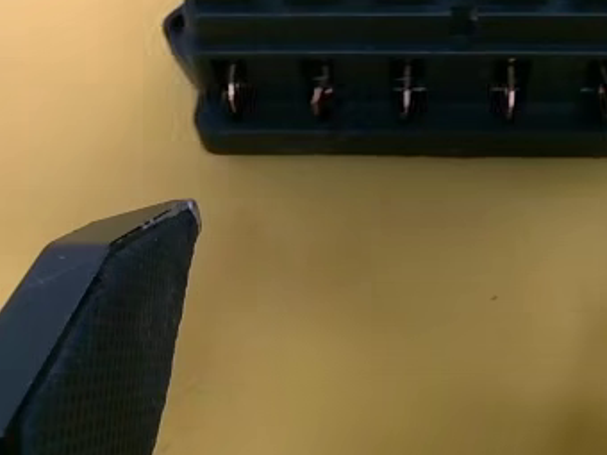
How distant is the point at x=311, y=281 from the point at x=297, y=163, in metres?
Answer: About 0.025 m
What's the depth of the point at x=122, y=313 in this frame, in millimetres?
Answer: About 77 mm
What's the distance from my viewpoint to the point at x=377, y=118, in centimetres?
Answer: About 12.2 cm
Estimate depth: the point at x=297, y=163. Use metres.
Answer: About 0.130 m
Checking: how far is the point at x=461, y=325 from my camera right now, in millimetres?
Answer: About 108 mm
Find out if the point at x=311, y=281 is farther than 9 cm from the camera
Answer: Yes
